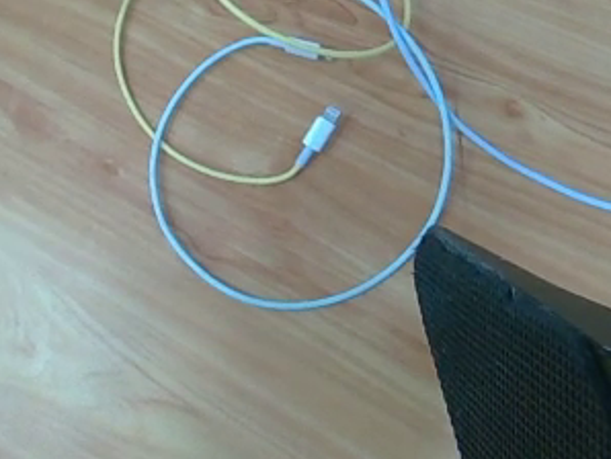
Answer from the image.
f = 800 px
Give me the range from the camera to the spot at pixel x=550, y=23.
36.6 cm

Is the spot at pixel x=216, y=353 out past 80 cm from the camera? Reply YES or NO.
NO

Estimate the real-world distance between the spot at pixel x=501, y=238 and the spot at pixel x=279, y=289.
9.5 cm

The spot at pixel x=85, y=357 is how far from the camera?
34.9 cm

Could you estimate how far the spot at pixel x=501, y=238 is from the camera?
35.0 cm

